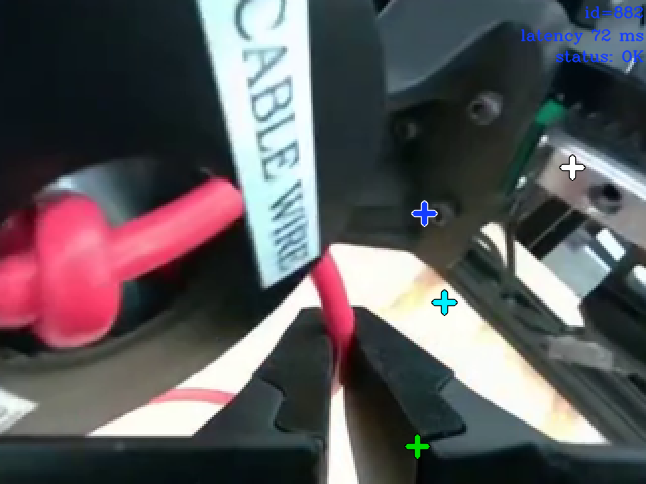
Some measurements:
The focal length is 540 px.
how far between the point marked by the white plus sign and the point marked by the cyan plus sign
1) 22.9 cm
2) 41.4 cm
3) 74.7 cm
2
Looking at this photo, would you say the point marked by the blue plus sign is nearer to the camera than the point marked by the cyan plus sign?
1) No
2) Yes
2
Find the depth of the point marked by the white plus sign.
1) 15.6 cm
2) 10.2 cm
2
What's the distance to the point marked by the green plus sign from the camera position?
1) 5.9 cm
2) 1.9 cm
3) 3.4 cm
1
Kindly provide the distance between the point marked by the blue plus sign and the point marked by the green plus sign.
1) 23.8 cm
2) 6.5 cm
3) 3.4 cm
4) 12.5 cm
2
